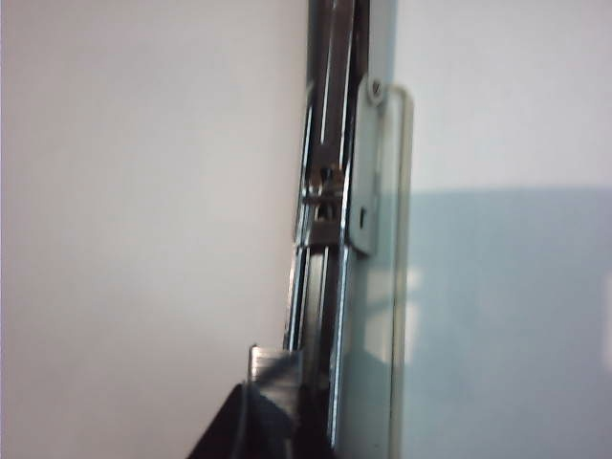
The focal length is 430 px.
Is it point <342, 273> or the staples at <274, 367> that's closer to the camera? staples at <274, 367>
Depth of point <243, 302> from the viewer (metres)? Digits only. 0.160
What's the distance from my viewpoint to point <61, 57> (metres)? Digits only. 0.228
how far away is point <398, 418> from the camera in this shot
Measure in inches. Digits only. 5.2
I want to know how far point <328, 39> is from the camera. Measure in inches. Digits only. 5.2
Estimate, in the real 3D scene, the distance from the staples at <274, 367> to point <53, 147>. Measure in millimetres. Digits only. 187
